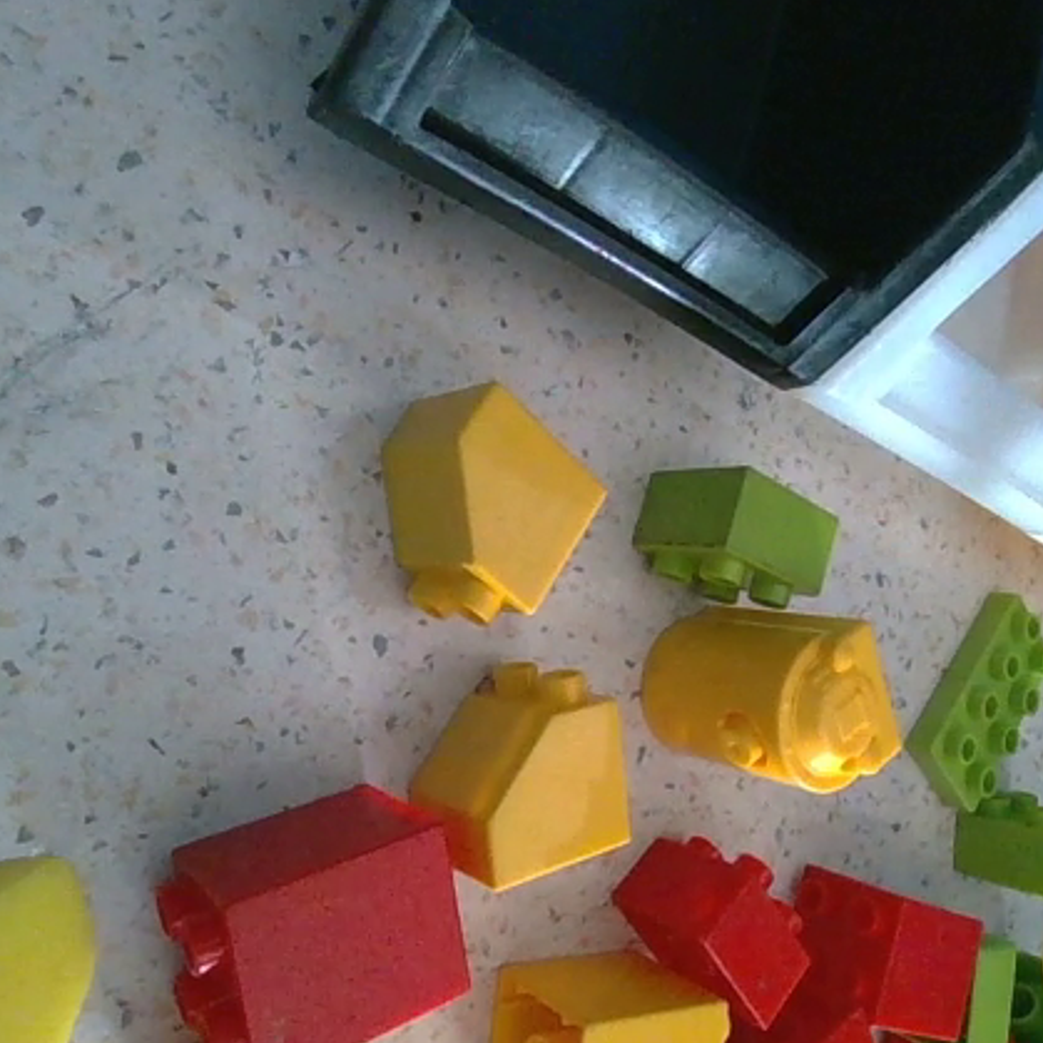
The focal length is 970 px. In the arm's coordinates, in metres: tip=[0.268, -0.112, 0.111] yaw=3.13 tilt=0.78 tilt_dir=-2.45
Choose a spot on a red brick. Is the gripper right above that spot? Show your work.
Red brick: at (312, 917)
Where the gripper would land: (231, 745)
Offset right in the picture ≈ 0.002 m
Offset up in the picture ≈ -0.022 m
Picture right, in the arm's axes = (cos(yaw), sin(yaw)) = (cos(3.13), sin(3.13)) = (-1.000, 0.012)
Picture up, in the arm's axes = (-sin(yaw), cos(yaw)) = (-0.012, -1.000)
Move = offset right * picture right + offset up * picture up = 0.002 * (-1.000, 0.012) + (-0.022) * (-0.012, -1.000) = (-0.002, 0.022) m
Target = tip + move = (0.268, -0.112) + (-0.002, 0.022) = (0.266, -0.090) m
Distance to move = sqrt((-0.002)^2 + 0.022^2) = 0.022 m
Lined up (within 0.02 m)? 0.022 >= 0.02, so no
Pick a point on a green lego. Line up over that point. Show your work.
Green lego: at (728, 531)
Where the gripper would land: (231, 745)
Offset right in the picture ≈ 0.093 m
Offset up in the picture ≈ 0.040 m
Picture right, in the arm's axes = (cos(yaw), sin(yaw)) = (cos(3.13), sin(3.13)) = (-1.000, 0.012)
Picture up, in the arm's axes = (-sin(yaw), cos(yaw)) = (-0.012, -1.000)
Move = offset right * picture right + offset up * picture up = 0.093 * (-1.000, 0.012) + 0.040 * (-0.012, -1.000) = (-0.093, -0.039) m
Target = tip + move = (0.268, -0.112) + (-0.093, -0.039) = (0.175, -0.151) m
Distance to move = sqrt((-0.093)^2 + (-0.039)^2) = 0.101 m
Lined up to begin with (within 0.02 m)? 0.101 >= 0.02, so no
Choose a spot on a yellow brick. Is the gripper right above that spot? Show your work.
Yellow brick: at (521, 775)
Where the gripper would land: (231, 745)
Offset right in the picture ≈ 0.042 m
Offset up in the picture ≈ -0.005 m
Picture right, in the arm's axes = (cos(yaw), sin(yaw)) = (cos(3.13), sin(3.13)) = (-1.000, 0.012)
Picture up, in the arm's axes = (-sin(yaw), cos(yaw)) = (-0.012, -1.000)
Move = offset right * picture right + offset up * picture up = 0.042 * (-1.000, 0.012) + (-0.005) * (-0.012, -1.000) = (-0.042, 0.006) m
Target = tip + move = (0.268, -0.112) + (-0.042, 0.006) = (0.226, -0.106) m
Distance to move = sqrt((-0.042)^2 + 0.006^2) = 0.042 m
Lined up (within 0.02 m)? 0.042 >= 0.02, so no
